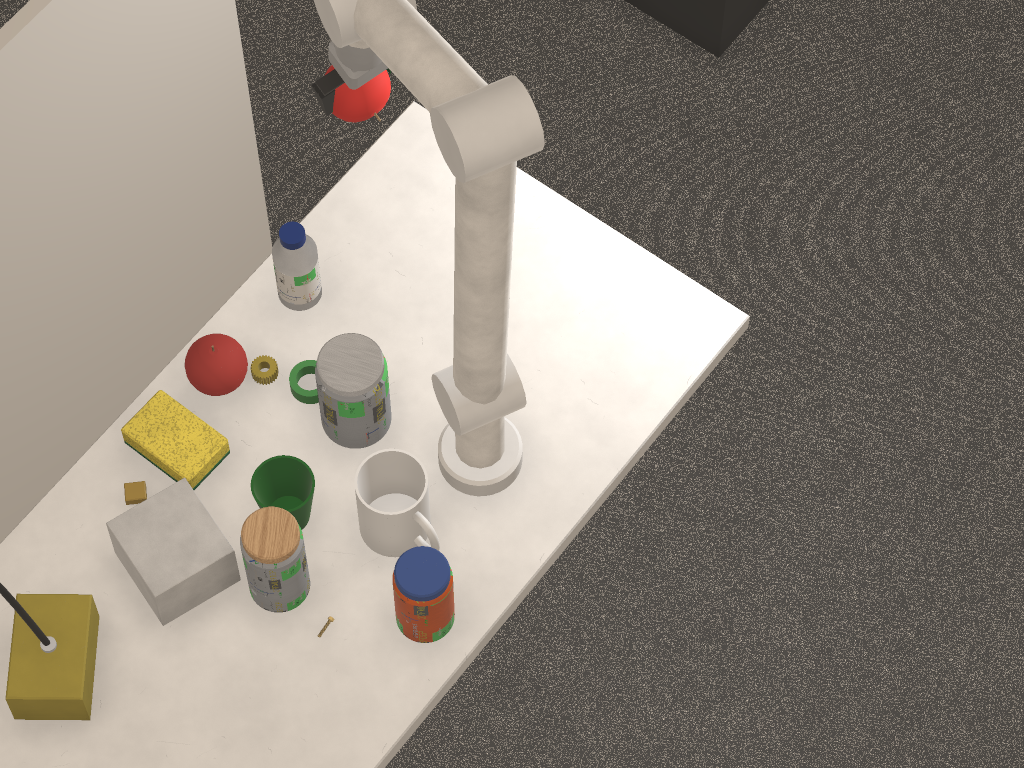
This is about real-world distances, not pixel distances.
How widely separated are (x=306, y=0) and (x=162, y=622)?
1743 millimetres

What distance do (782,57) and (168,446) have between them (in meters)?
1.705

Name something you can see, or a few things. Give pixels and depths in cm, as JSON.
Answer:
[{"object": "sponge", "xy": [175, 440], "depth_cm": 305.2}, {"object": "jar", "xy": [353, 390], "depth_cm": 296.1}]

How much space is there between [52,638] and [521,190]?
0.798 metres

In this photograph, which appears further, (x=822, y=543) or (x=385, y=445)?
(x=822, y=543)

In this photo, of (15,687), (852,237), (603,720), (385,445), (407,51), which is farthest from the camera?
(852,237)

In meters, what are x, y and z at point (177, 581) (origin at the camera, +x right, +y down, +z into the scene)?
(-0.362, 0.214, 2.916)

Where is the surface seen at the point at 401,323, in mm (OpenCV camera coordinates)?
(-130, -71, 3161)

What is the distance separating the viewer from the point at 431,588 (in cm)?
286.2

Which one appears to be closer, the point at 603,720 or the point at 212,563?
the point at 212,563

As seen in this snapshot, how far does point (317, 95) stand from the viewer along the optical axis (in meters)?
2.788

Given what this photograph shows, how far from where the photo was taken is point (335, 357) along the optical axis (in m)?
2.979

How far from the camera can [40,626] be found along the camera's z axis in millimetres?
2909

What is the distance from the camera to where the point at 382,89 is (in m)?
2.853

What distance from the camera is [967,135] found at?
4336mm

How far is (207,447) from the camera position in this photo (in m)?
3.047

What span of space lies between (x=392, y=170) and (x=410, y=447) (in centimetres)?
37.7

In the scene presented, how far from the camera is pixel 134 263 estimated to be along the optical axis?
3630mm
